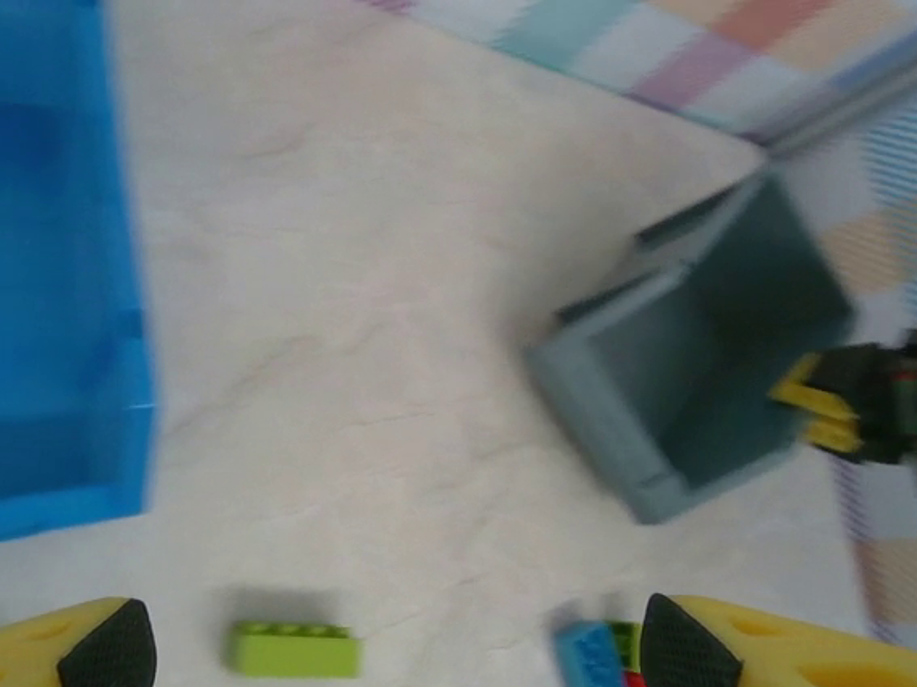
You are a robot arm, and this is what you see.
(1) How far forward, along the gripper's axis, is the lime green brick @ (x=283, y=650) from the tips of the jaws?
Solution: 0.154 meters
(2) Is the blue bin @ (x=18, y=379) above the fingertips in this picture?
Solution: yes
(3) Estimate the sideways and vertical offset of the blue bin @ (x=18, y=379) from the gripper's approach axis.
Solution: left: 0.179 meters / down: 0.055 meters
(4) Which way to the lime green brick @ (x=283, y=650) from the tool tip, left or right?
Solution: left
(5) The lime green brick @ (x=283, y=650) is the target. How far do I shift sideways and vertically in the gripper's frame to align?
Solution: left: 0.053 meters / down: 0.177 meters
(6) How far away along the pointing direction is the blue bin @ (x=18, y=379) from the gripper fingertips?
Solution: 0.206 meters
